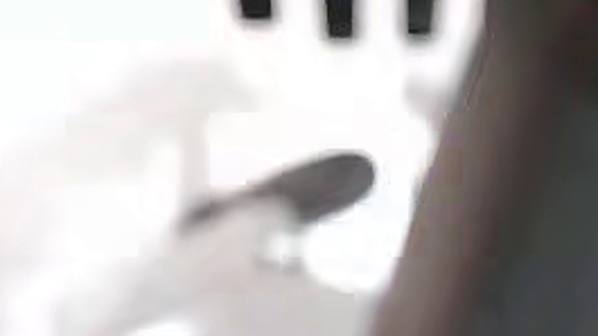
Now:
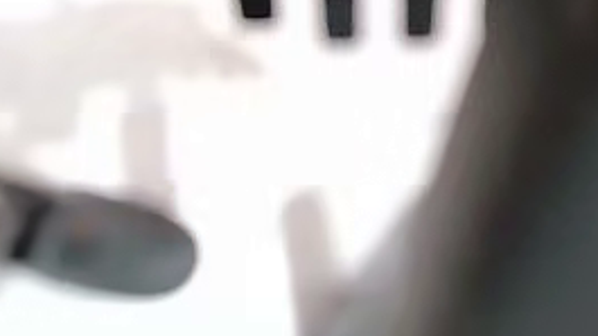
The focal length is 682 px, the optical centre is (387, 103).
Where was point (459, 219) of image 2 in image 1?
on the gripper
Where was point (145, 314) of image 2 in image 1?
hidden
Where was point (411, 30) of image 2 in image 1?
on the gripper
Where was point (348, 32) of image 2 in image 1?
on the gripper
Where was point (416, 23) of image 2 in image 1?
on the gripper
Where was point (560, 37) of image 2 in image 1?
on the gripper
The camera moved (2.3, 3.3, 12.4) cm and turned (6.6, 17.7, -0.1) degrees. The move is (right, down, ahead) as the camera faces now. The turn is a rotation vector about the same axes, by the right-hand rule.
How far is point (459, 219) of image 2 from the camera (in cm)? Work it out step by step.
In image 1: it moves with the camera, so can't triangulate
Depth ≈ 6.5 cm
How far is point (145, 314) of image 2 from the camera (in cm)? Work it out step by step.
In image 1: hidden, so can't triangulate
Depth ≈ 49.8 cm
